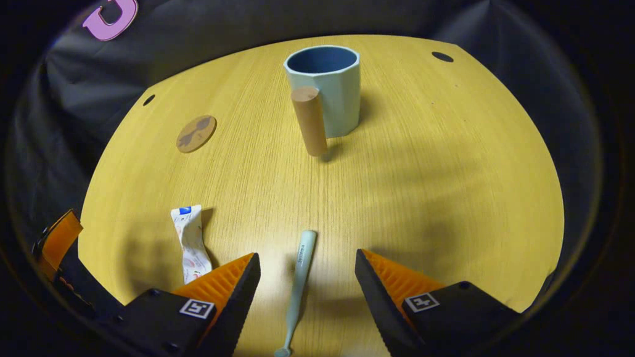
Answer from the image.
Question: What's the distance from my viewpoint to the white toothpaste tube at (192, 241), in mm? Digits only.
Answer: 170

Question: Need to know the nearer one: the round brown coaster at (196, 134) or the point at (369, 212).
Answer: point at (369, 212)

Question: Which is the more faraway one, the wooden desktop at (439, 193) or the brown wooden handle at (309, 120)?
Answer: wooden desktop

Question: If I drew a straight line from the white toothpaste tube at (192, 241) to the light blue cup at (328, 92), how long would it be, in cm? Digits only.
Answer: 21.8

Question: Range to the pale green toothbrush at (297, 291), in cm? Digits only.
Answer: 14.6

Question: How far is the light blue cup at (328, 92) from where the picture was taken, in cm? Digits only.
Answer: 16.1

